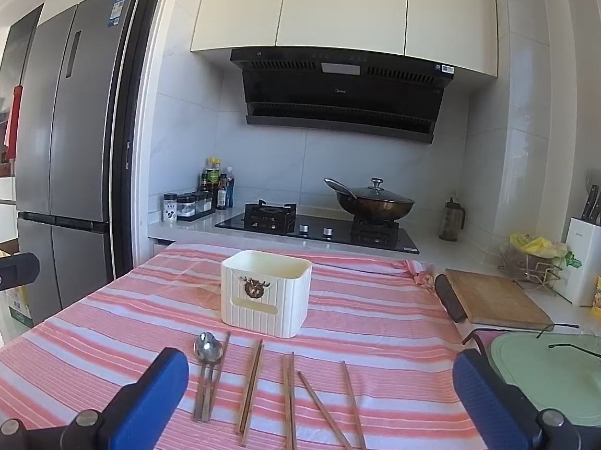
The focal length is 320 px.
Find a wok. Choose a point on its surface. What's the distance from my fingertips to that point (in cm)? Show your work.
Where the fingertips would meet: at (321, 342), depth ≈ 12.9 cm
Wok: at (369, 203), depth ≈ 114.6 cm
Forward = object depth − fingertip depth = 114.6 − 12.9 = 101.7 cm
Right of the fingertips ≈ 18.3 cm
Down from the fingertips ≈ -22.2 cm
Total distance = √(forward² + right² + down²) = √(101.7² + 18.3² + (-22.2)²) = 105.7 cm
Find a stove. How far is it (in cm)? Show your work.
Pixel: (271, 219)
Edge pixels: (242, 214), (409, 236)
Span in pixels = √((409 − 242)² + (236 − 214)²) = 168 px
Real span ≈ 70.1 cm
Depth = focal length × real span / span in pixels = 320 × 70.1 / 168 = 133.5 cm
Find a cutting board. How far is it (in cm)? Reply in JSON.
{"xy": [491, 299], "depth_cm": 67.5}
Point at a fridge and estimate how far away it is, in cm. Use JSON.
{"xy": [70, 80], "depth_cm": 92.2}
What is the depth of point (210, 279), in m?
0.813
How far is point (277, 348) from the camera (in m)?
0.560
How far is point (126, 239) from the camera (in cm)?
104.1
